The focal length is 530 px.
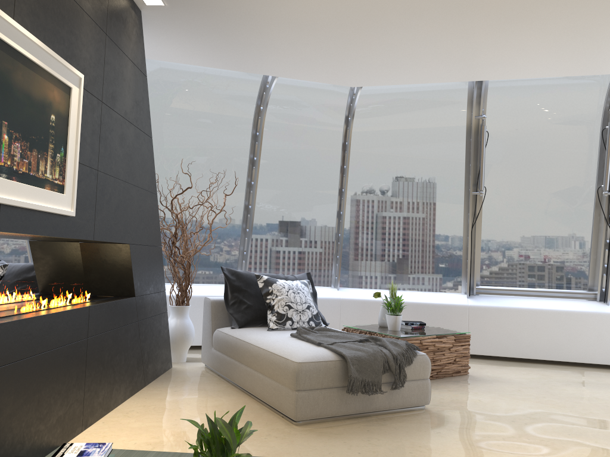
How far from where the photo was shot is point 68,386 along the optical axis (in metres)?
2.99

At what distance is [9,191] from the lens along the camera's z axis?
2.34 m

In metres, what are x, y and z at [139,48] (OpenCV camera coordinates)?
(-1.23, -1.34, 3.94)

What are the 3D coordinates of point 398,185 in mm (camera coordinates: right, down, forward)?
(1190, -540, 6698)

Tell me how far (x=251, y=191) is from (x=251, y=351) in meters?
2.77

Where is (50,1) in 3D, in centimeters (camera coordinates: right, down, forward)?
(-128, -114, 265)

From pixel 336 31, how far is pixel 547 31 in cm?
161

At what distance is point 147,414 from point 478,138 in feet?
15.6

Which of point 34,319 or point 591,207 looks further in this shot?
point 591,207

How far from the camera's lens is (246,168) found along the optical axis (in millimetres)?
6475

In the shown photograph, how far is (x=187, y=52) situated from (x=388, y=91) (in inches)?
101

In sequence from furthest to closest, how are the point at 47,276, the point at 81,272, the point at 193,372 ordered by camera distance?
1. the point at 193,372
2. the point at 81,272
3. the point at 47,276

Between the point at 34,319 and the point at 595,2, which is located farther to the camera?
the point at 595,2

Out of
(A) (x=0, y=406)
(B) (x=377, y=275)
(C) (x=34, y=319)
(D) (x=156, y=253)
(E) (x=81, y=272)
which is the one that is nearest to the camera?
(A) (x=0, y=406)

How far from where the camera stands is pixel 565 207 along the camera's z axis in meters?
6.25

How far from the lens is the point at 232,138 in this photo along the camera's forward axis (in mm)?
6335

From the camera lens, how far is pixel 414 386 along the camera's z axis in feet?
12.8

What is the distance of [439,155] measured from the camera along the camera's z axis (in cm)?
649

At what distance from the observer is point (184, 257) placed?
17.7 feet

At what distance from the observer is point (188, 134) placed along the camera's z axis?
6183 millimetres

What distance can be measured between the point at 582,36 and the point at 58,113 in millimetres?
3795

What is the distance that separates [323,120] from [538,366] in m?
3.80

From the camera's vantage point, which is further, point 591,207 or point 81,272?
point 591,207
